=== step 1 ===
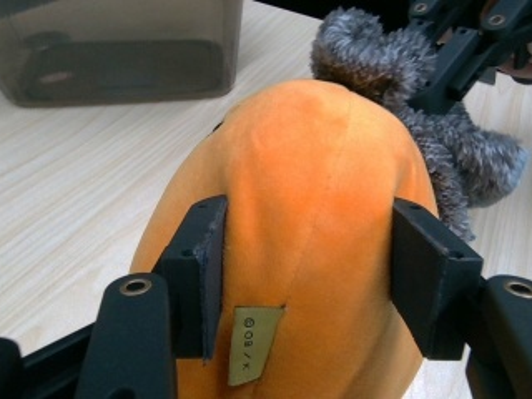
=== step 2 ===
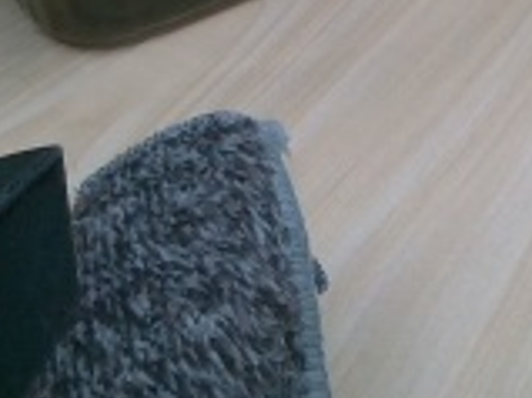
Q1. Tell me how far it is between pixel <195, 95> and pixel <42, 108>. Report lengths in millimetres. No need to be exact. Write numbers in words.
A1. forty-nine millimetres

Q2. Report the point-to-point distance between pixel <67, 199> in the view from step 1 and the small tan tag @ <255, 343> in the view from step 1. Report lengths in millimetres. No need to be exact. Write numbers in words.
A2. two hundred nine millimetres

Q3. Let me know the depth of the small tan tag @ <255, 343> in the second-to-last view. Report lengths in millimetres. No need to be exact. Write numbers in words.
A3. eighty-one millimetres

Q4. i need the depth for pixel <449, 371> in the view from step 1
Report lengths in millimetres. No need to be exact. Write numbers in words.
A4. one hundred eighty-two millimetres

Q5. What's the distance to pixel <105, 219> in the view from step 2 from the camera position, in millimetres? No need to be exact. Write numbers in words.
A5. one hundred forty-six millimetres

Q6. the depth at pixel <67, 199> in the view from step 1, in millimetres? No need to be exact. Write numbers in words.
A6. two hundred forty-two millimetres

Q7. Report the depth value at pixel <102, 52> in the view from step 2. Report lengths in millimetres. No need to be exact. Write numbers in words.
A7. two hundred fifty-nine millimetres

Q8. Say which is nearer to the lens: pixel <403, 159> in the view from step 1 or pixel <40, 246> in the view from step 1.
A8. pixel <403, 159> in the view from step 1

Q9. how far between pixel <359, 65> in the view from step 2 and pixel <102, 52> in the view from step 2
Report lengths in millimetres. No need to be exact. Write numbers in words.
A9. ninety-one millimetres

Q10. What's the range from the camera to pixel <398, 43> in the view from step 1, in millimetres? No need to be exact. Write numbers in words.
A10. one hundred twenty-seven millimetres

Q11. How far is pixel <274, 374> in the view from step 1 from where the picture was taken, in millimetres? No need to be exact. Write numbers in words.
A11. eighty-two millimetres

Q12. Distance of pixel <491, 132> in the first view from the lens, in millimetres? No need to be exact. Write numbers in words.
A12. one hundred thirty-six millimetres

